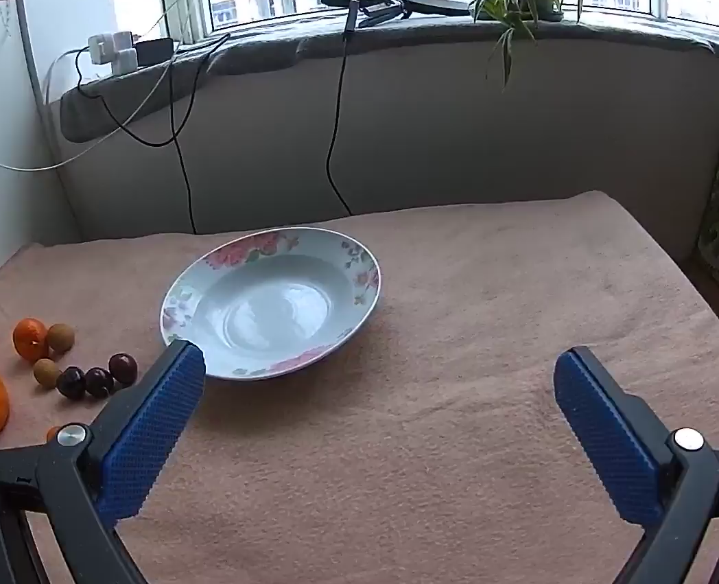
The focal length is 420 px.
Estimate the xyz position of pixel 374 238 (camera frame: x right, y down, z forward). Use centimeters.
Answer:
(1.5, -5.3, 41.9)

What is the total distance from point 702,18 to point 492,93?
1439mm

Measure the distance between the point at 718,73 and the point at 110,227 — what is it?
1.086 meters

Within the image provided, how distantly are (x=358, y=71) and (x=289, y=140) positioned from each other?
0.132 meters

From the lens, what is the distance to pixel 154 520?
0.204 meters

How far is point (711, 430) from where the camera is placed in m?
0.188

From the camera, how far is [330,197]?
0.587 metres

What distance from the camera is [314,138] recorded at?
0.536m

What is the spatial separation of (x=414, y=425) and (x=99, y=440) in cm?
20.3

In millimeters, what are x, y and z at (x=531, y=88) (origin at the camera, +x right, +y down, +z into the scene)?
(236, -272, 492)

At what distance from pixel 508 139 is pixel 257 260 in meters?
0.388

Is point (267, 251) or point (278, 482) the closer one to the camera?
point (278, 482)

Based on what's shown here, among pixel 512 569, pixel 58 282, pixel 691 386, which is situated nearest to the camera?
pixel 512 569

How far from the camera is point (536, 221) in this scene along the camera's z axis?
408mm

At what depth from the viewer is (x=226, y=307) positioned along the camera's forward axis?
1.150 feet

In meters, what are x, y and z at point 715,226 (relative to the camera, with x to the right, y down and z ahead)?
(0.677, -0.093, 0.587)

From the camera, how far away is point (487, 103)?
1.667 ft

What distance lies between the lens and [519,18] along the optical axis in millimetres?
351

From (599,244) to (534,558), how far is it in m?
0.301

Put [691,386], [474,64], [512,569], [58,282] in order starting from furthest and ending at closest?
[474,64]
[58,282]
[691,386]
[512,569]

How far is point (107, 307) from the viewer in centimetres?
37.5

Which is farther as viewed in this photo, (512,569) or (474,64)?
(474,64)

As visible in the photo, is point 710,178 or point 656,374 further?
point 710,178
